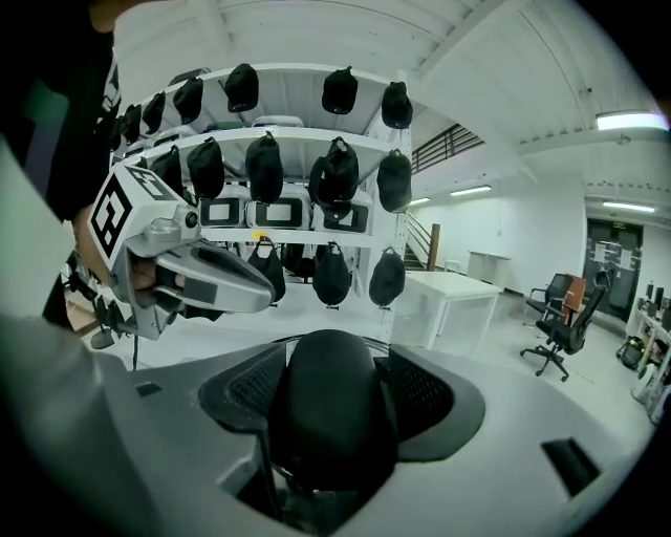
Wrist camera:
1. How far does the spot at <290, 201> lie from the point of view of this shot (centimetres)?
74.5 cm
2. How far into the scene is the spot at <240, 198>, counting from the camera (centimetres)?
71.2 cm
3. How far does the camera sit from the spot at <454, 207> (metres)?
3.684 m
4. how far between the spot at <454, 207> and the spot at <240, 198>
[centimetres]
509.7 cm
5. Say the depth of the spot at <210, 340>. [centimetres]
54.7 cm
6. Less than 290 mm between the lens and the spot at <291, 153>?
no
